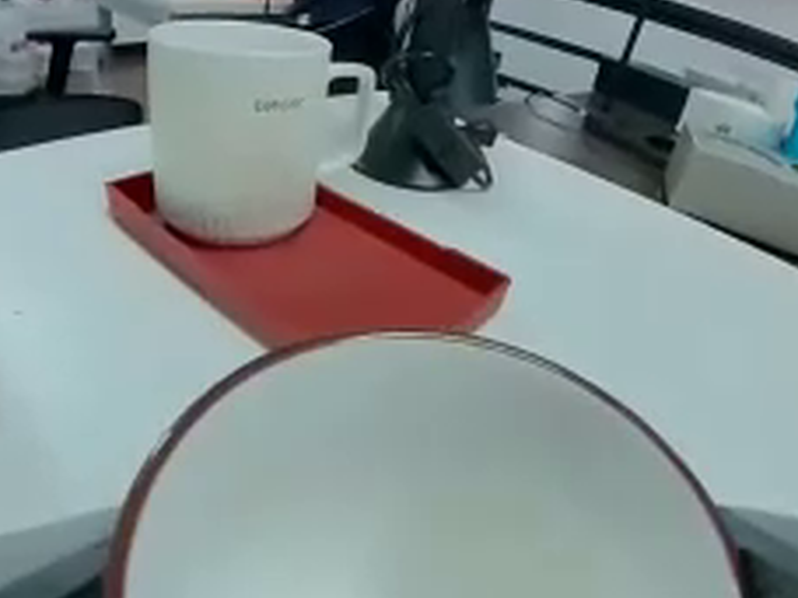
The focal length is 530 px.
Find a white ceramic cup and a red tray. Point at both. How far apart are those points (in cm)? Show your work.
White ceramic cup: pixel (246, 131), depth ~ 22.3 cm
Red tray: pixel (348, 271), depth ~ 26.0 cm
Difference in the image plane ~ 7.5 cm
Depth difference = 26.0 - 22.3 = 3.7 cm
Distance = sqrt(difference in the image plane**2 + depth difference**2) = sqrt(7.5**2 + 3.7**2) = 8.4 cm
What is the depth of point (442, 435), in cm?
8.9
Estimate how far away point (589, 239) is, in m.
0.36
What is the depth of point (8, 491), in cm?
12.5
